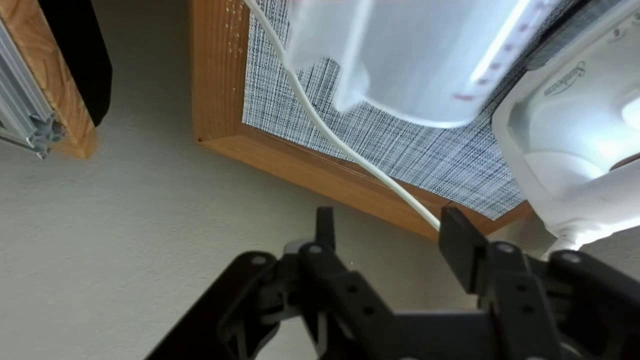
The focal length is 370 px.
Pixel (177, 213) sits 65.5 cm from the camera.
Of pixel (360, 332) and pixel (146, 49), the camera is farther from pixel (146, 49).
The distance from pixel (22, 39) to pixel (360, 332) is 33.1 cm.
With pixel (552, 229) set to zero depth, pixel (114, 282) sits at 34.7 cm.
